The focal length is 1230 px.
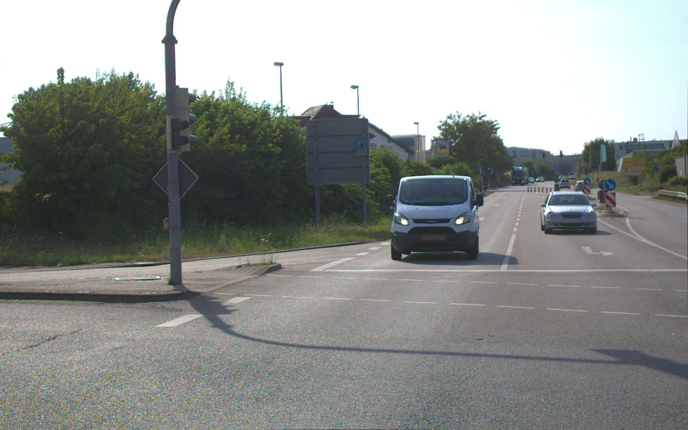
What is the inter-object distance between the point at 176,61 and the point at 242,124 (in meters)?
23.9

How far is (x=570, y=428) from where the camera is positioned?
813cm

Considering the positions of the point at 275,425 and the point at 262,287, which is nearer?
the point at 275,425

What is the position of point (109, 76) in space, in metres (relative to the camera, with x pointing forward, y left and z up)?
(41.07, 7.75, 4.47)

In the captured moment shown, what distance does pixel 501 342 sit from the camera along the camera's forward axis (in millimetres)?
12679

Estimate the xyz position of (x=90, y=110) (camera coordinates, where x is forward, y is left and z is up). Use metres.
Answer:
(38.95, 7.96, 3.15)

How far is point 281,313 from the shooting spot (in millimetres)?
15907

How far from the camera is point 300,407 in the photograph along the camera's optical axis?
29.0 feet

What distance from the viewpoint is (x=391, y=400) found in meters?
9.13

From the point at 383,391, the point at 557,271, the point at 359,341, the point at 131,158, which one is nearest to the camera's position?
the point at 383,391

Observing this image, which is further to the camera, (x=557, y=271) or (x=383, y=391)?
(x=557, y=271)

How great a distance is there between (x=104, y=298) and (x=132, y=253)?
1435cm

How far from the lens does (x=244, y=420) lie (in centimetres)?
843

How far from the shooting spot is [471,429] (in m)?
8.07

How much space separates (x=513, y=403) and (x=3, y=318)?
28.0 ft

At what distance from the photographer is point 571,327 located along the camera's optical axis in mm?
14051

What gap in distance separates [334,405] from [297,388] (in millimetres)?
841

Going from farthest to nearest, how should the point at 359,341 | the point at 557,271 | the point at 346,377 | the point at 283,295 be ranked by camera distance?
the point at 557,271, the point at 283,295, the point at 359,341, the point at 346,377

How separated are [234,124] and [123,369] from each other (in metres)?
34.9

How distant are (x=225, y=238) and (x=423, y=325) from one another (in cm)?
2340

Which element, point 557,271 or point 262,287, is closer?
point 262,287

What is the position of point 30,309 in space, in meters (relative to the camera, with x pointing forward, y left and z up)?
(16.69, 4.22, -1.33)

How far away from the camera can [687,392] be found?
9.51 metres
